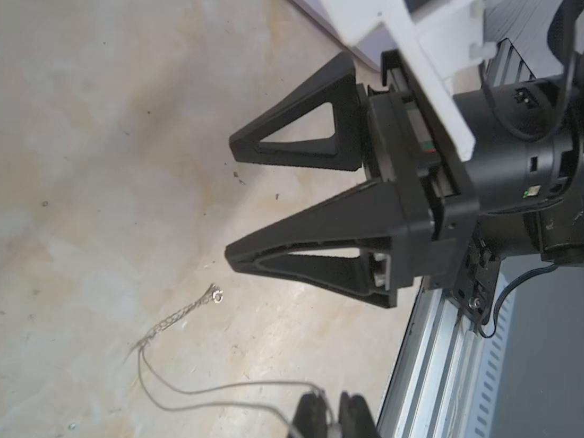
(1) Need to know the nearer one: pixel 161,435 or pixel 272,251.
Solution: pixel 272,251
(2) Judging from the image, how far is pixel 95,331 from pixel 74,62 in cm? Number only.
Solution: 15.1
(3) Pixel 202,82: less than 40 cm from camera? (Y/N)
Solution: Y.
